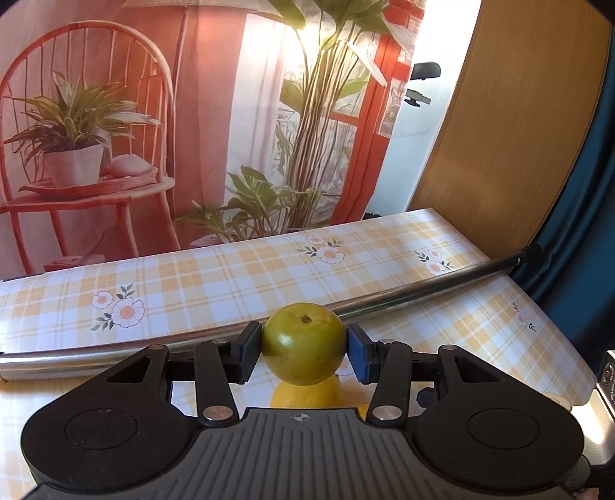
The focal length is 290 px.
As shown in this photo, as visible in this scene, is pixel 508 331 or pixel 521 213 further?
pixel 521 213

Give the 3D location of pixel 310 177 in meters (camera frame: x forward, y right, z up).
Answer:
(0.646, 0.020, 0.190)

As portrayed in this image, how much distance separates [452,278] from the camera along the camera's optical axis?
0.364 meters

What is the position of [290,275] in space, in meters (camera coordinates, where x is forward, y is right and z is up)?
(0.350, -0.014, -0.018)

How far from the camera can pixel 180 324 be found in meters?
0.267

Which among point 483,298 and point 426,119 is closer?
point 483,298

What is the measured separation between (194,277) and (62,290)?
173 millimetres

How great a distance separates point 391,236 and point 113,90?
0.556 m

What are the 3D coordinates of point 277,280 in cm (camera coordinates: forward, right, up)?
(34.0, -2.9, -2.4)

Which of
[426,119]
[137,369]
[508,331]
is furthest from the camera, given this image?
[426,119]

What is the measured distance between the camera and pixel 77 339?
0.217 metres

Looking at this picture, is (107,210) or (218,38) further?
(107,210)

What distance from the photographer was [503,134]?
1.393ft

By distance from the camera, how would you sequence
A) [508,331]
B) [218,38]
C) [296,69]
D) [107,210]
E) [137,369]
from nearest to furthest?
[137,369], [508,331], [218,38], [296,69], [107,210]

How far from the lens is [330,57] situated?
1.507ft

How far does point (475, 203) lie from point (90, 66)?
80.0 centimetres

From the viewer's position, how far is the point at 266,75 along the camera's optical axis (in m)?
0.456

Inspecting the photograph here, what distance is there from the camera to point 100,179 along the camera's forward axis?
0.461 m

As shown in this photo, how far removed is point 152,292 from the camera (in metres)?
0.287

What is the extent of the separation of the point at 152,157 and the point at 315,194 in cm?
38.2

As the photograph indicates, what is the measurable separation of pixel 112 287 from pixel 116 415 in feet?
0.941

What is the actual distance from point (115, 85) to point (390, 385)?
0.566m

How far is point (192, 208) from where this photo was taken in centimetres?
60.6
